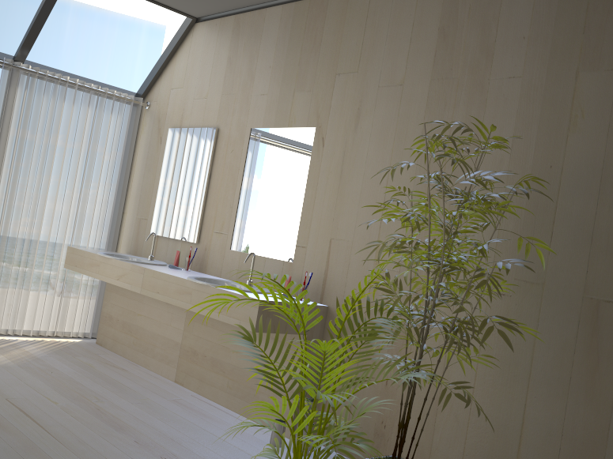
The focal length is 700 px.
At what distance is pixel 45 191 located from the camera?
5.39 m

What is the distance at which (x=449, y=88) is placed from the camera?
371 centimetres

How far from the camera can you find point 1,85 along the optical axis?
16.7 feet

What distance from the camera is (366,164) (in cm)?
405

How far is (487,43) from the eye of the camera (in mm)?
3578

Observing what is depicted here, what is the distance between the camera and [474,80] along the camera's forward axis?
3603 mm

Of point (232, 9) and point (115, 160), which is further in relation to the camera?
point (115, 160)

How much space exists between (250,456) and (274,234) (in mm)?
1488

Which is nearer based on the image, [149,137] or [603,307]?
[603,307]

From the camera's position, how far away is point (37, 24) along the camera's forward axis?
16.6 feet

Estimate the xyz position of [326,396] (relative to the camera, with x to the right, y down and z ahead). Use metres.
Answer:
(0.06, 0.52, 2.22)

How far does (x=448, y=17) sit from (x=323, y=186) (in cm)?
121

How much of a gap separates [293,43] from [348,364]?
2.85 metres

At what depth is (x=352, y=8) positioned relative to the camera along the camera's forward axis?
431 cm

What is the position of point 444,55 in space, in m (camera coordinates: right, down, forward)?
(0.74, -0.93, 3.76)

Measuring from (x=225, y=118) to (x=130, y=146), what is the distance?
1.17 meters

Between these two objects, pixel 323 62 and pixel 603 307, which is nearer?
pixel 603 307

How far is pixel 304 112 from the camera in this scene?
4.50m

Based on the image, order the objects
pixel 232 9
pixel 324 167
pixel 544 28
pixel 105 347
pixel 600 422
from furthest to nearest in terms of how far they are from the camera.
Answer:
pixel 105 347, pixel 232 9, pixel 324 167, pixel 544 28, pixel 600 422

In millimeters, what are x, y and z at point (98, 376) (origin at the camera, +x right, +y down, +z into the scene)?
(-1395, 986, 4653)

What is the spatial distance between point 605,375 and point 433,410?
2.86 ft

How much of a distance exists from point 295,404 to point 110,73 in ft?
47.3

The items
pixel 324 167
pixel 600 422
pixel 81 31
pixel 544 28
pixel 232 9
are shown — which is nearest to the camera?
pixel 600 422
